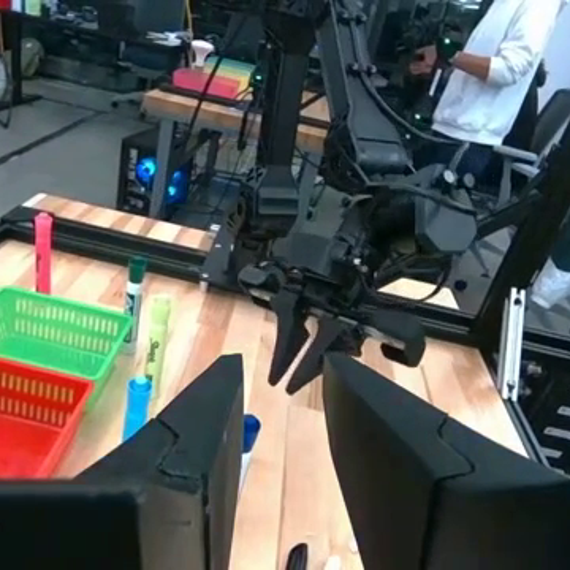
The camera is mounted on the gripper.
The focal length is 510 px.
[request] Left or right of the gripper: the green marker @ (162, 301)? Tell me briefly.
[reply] From what I can see, left.
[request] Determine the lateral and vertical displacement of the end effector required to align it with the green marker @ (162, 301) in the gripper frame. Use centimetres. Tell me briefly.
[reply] You'd move 8.5 centimeters left and 12.0 centimeters down.
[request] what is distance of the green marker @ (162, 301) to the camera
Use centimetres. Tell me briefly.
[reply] 48.4 centimeters, roughly.
